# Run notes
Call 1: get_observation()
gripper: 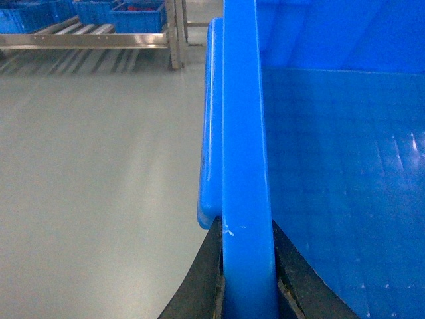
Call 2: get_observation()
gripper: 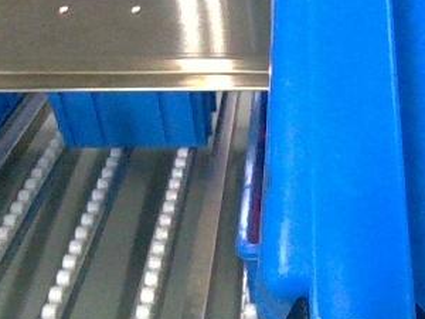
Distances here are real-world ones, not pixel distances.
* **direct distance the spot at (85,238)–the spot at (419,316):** 106 cm.
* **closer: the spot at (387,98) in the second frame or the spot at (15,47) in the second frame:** The spot at (387,98) in the second frame.
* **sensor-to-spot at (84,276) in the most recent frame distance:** 106 cm.
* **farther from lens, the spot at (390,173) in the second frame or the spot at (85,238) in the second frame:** The spot at (85,238) in the second frame.
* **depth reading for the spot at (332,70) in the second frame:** 10 cm.
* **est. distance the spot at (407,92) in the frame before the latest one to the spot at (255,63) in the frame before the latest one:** 29 cm.
